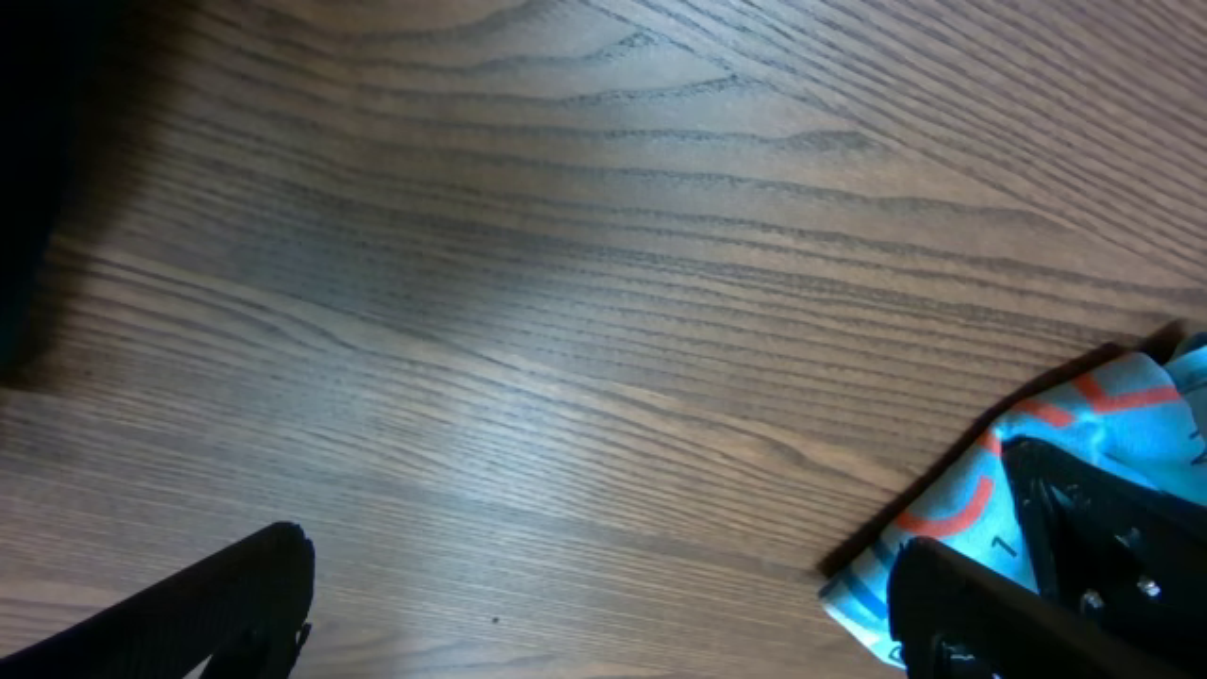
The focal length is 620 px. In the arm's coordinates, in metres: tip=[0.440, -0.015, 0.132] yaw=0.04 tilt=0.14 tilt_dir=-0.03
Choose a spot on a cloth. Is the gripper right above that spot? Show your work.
Cloth: at (1121, 415)
Spot straight below the gripper: (550, 262)
Gap right in the picture ≈ 0.238 m
Gap up in the picture ≈ -0.069 m
Picture right, in the arm's axes = (cos(yaw), sin(yaw)) = (cos(0.04), sin(0.04)) = (0.999, 0.040)
Picture up, in the arm's axes = (-sin(yaw), cos(yaw)) = (-0.040, 0.999)
Move = gap right · picture right + gap up · picture up = 0.238 · (0.999, 0.040) + (-0.069) · (-0.040, 0.999) = (0.241, -0.059) m
Target = tip + move = (0.440, -0.015) + (0.241, -0.059) = (0.681, -0.074) m
Distance to move = √(0.241² + (-0.059)²) = 0.248 m
Lined up (within 0.02 m)? 0.248 ≥ 0.02, so no
